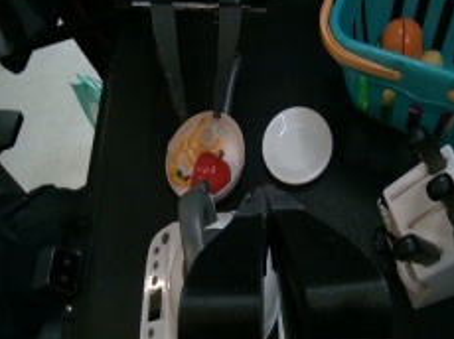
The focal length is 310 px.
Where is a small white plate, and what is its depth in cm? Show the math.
Location: (297, 142)
Edge pixels: (263, 145), (332, 145)
Apparent size = 332 - 263 = 69 px
Physical size ≈ 10.0 cm
Distance from the camera = focal length × physical size / apparent size = 310 × 10.0 / 69 = 44.9 cm
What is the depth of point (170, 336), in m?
0.360
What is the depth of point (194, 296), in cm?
7.3
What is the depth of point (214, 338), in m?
0.070
